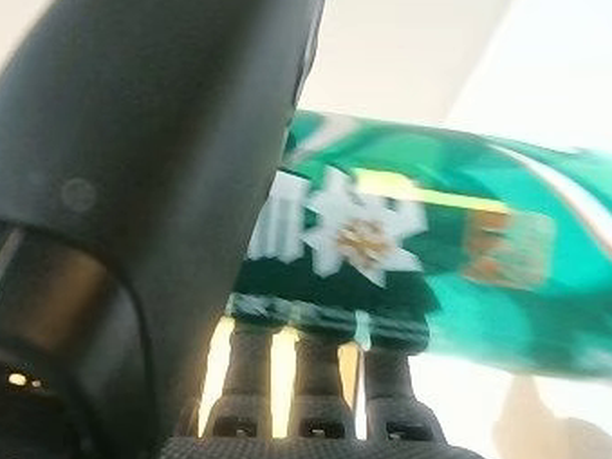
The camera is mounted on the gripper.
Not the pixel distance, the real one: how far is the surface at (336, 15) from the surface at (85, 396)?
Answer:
~0.283 m
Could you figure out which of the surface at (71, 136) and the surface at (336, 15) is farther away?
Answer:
the surface at (336, 15)
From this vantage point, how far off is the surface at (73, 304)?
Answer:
~0.042 m
